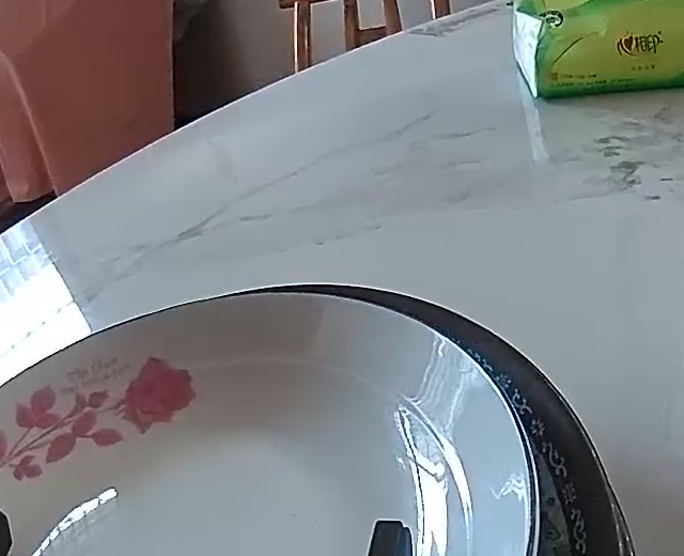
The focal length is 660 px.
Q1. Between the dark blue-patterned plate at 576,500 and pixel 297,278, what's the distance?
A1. 18.1 cm

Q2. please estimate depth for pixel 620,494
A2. 15.1 cm

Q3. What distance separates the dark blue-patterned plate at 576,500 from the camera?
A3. 11.8 cm

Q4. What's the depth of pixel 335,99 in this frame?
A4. 48.7 cm

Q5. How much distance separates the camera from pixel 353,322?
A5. 17.1 cm

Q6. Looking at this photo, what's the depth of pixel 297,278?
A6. 28.2 cm

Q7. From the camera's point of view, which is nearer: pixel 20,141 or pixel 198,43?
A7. Pixel 20,141

